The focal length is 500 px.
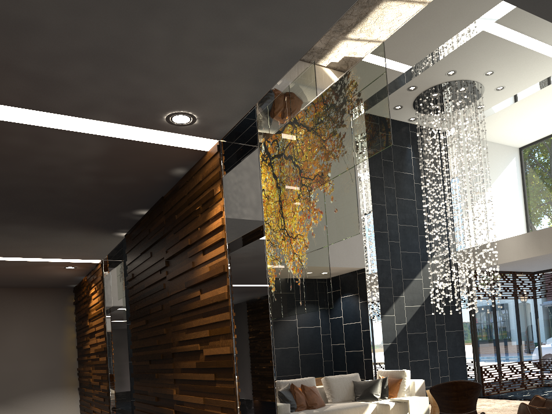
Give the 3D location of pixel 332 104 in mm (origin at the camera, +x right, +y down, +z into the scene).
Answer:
(496, -868, 4704)

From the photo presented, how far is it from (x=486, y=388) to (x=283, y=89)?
9690mm

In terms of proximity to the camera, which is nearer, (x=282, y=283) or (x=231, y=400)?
(x=231, y=400)

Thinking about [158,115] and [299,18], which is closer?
[299,18]

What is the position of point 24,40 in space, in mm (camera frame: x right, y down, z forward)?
(-1147, -732, 2542)

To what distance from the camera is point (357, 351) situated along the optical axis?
9574 millimetres

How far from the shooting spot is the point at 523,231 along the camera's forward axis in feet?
40.8

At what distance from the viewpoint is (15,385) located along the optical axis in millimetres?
8564

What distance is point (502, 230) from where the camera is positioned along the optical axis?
39.5ft

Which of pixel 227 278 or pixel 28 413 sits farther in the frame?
pixel 28 413

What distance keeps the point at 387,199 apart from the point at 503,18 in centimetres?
357

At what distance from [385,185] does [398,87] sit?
1799 mm

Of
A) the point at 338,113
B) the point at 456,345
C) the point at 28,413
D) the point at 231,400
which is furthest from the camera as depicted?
the point at 456,345

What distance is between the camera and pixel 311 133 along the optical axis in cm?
497

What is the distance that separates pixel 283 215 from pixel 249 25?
9.47ft

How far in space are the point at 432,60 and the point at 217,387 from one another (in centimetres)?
736

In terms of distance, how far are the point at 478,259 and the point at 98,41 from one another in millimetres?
7841

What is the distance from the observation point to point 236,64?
9.30 ft

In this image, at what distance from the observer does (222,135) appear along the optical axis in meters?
3.64

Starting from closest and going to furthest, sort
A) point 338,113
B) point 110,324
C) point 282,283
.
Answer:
point 338,113 → point 282,283 → point 110,324

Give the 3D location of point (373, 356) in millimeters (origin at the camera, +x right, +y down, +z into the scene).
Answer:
(1865, 2814, 9188)

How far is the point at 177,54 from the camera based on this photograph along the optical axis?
2718mm

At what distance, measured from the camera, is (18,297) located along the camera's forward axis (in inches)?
357
